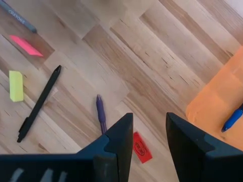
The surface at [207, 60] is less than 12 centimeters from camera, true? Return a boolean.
False

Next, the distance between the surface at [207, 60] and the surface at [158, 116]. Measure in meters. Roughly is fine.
0.12 meters

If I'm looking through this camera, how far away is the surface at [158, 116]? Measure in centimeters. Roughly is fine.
27 centimeters

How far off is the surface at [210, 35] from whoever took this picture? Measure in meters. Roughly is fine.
0.26 meters

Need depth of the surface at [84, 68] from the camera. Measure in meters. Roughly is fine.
0.28 meters

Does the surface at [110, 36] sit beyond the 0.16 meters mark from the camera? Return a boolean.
True

